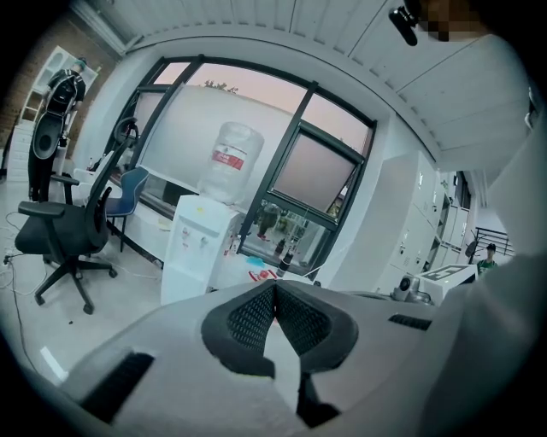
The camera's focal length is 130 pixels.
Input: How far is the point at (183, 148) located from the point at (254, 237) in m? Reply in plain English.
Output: Roughly 1.32 m in a straight line.
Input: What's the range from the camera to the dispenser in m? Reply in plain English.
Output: 0.66 m.
